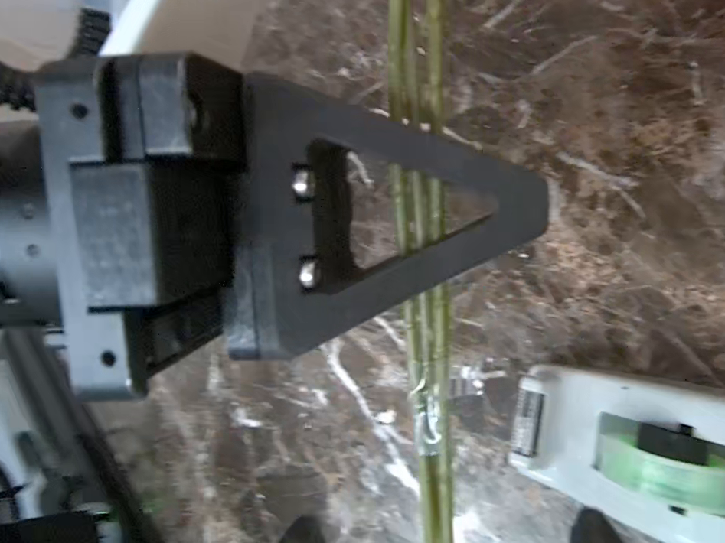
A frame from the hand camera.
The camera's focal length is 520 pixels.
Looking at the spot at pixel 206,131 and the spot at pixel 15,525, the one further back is the spot at pixel 15,525.
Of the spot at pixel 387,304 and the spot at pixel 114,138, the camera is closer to the spot at pixel 114,138.
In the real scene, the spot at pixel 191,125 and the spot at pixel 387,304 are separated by 61 millimetres, point to point.
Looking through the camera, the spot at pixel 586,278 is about 256 millimetres away.
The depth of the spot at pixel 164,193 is 110 millimetres.
